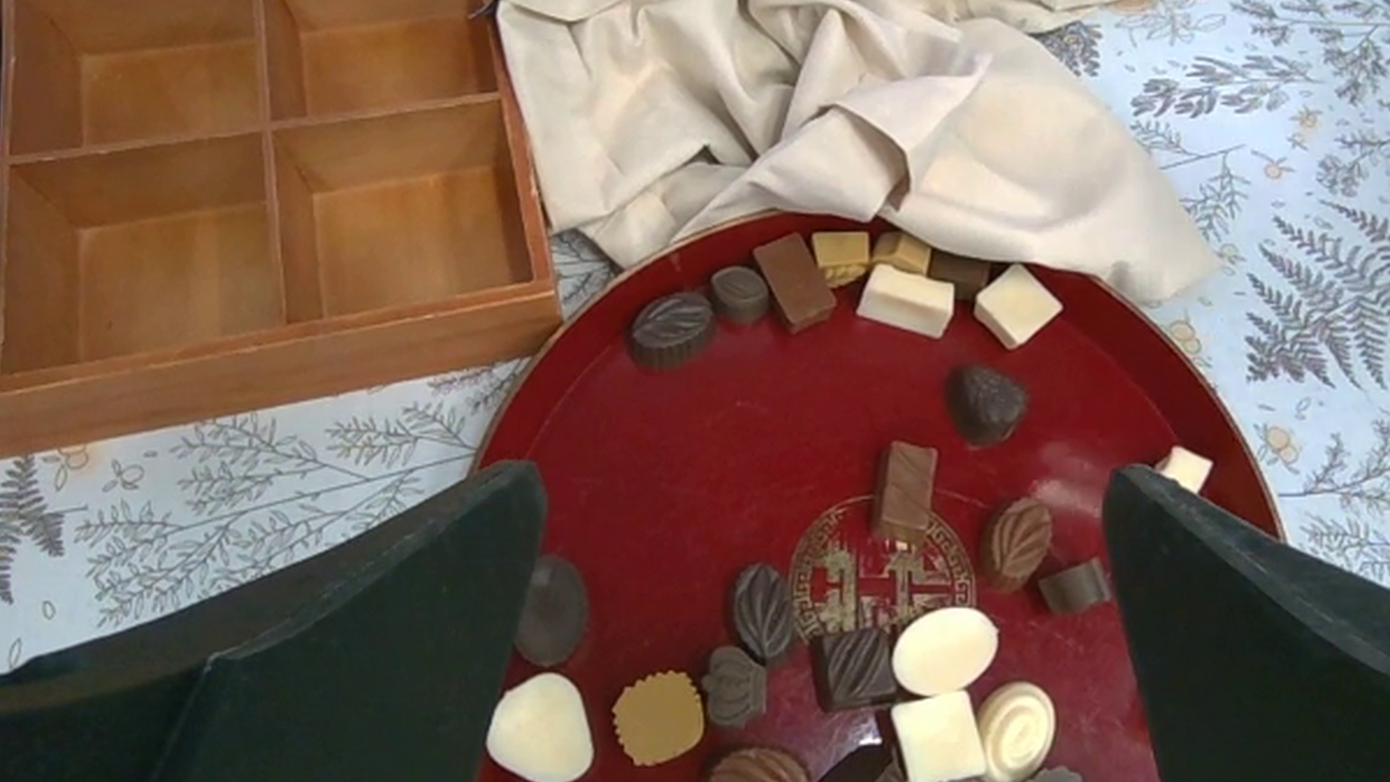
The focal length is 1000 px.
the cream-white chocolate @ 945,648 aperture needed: 2.6 centimetres
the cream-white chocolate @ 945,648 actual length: 3.8 centimetres
